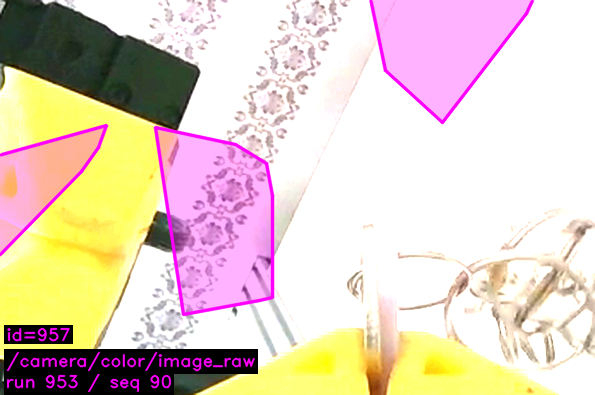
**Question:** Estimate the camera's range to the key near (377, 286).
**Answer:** about 81 mm

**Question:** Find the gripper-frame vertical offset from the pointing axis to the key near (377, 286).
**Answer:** up 18 mm

